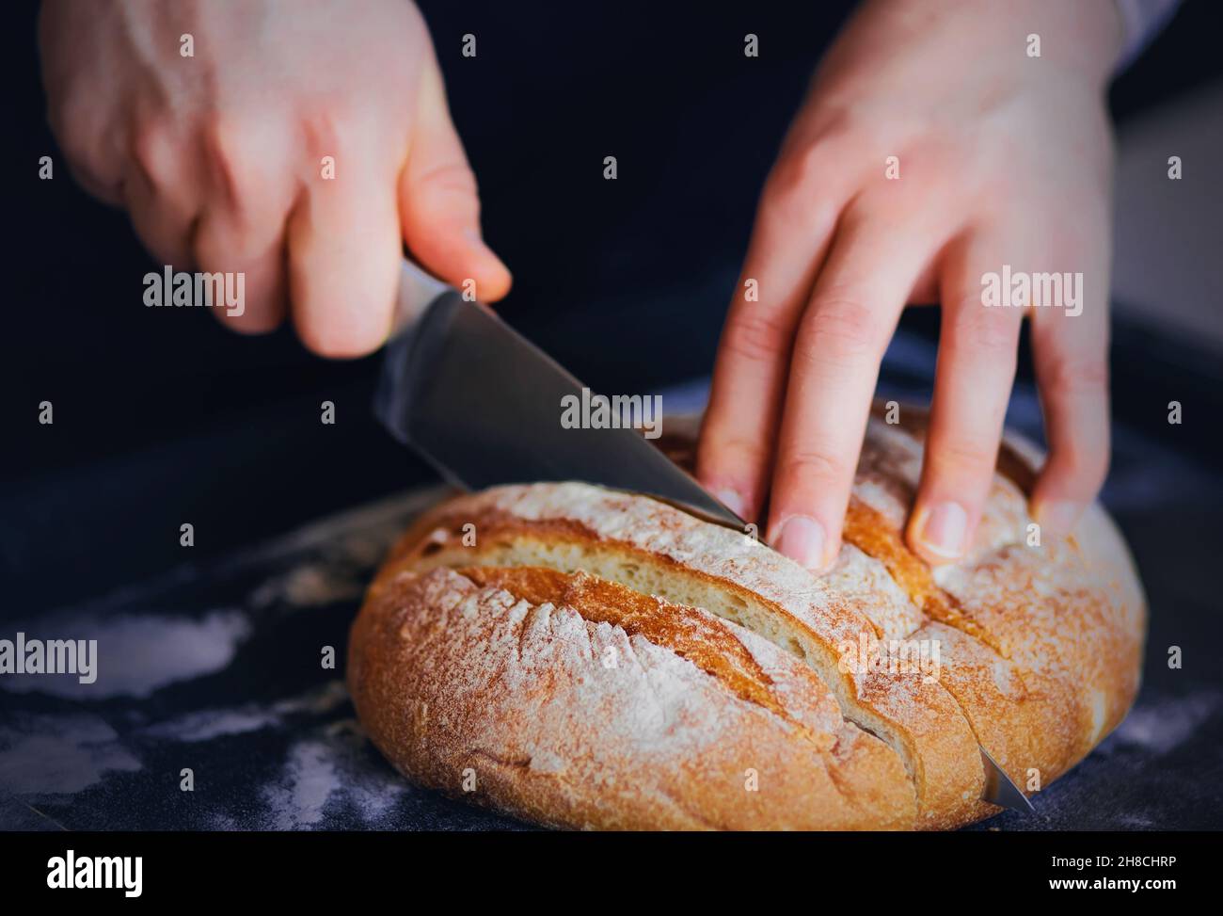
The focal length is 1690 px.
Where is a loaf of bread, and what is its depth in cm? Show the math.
Position in the image: (740, 656)
Endpoints: (349, 663), (1137, 650)
Size in pixels = sqrt((1137 - 349)^2 + (663 - 650)^2) = 788 px
Physical size: about 20.8 cm
Distance = focal length * physical size / size in pixels = 1690 * 20.8 / 788 = 44.6 cm
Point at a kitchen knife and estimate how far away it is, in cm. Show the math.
Position in the image: (521, 426)
Endpoints: (394, 324), (1030, 803)
Size in pixels = sqrt((1030 - 394)^2 + (803 - 324)^2) = 796 px
Physical size: about 23.2 cm
Distance = focal length * physical size / size in pixels = 1690 * 23.2 / 796 = 49.3 cm
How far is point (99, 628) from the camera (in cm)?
53.3
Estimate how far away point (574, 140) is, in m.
0.628
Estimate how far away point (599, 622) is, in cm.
44.7
